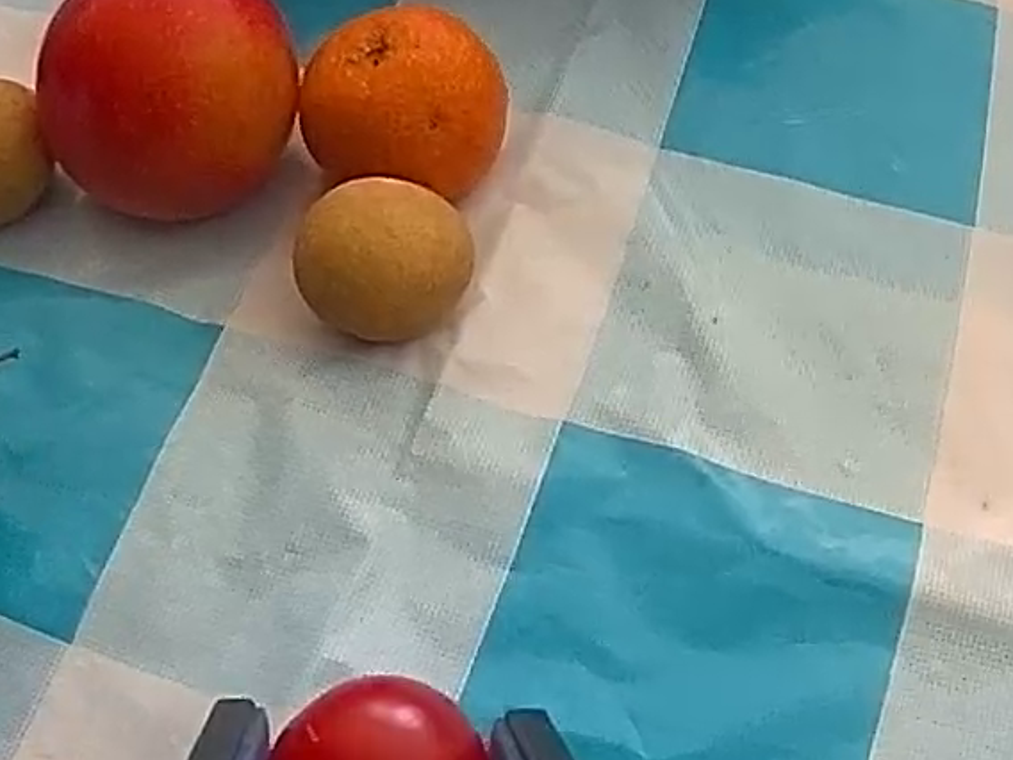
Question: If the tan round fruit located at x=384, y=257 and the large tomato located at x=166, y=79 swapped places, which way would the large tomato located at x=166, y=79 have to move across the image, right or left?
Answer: right

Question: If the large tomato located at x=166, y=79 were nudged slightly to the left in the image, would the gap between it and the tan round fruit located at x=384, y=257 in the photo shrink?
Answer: no

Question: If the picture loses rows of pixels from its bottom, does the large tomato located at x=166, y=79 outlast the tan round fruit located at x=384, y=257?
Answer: yes

